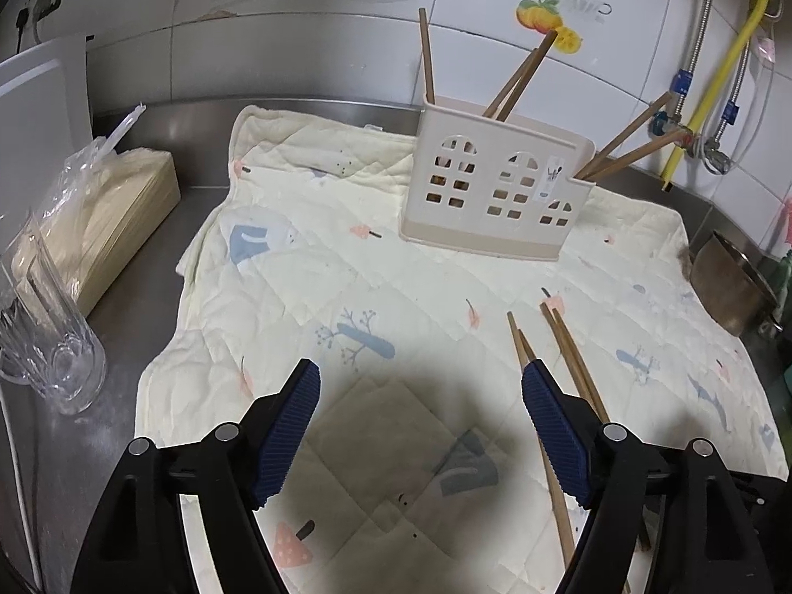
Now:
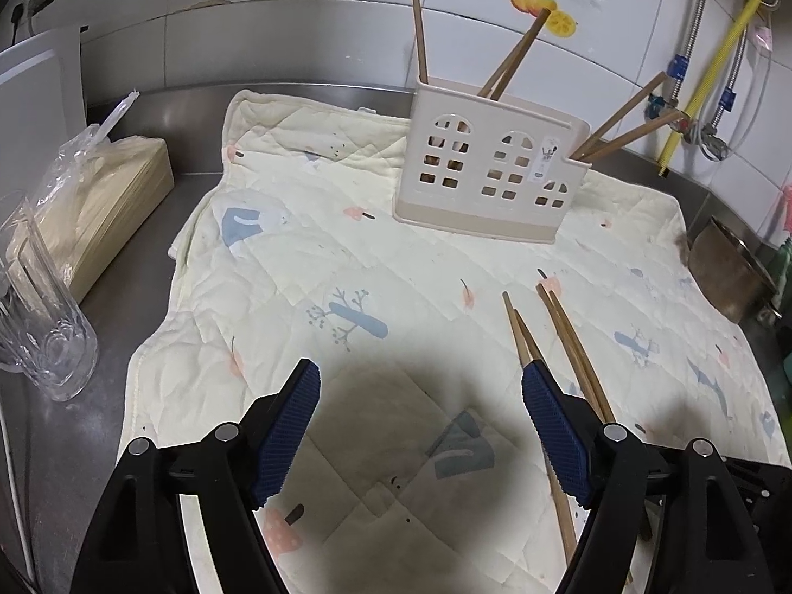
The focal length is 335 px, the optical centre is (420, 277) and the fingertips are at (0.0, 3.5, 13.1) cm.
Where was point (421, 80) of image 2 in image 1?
[428, 99]
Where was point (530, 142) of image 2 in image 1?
[535, 162]
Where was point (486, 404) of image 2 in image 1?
[490, 422]
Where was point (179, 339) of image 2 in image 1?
[189, 358]
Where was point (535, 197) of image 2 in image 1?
[540, 216]
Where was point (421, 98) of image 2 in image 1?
[428, 118]
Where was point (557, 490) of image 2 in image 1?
[558, 504]
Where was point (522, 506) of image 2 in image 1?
[524, 522]
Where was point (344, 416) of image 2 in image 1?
[352, 435]
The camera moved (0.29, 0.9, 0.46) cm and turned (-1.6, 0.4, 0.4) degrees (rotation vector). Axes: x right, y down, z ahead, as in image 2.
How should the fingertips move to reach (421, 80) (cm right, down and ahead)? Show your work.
Same point in image 1: (428, 99)
Lens distortion: too large to triangulate
Depth ≈ 28.1 cm
Right of the camera ≈ 0.1 cm
Down from the camera ≈ -18.9 cm
Offset = (right, down, depth) - fingertips = (0.1, -18.9, 28.1) - (0.0, 3.5, 13.1) = (0.1, -22.4, 15.0) cm
Would the fingertips close on that exact spot? no
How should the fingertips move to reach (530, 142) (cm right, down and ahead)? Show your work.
Same point in image 1: (535, 162)
Lens distortion: too large to triangulate
Depth ≈ 27.9 cm
Right of the camera ≈ 10.1 cm
Down from the camera ≈ -12.4 cm
Offset = (right, down, depth) - fingertips = (10.1, -12.4, 27.9) - (0.0, 3.5, 13.1) = (10.1, -15.9, 14.8) cm
Would the fingertips close on that exact spot? no
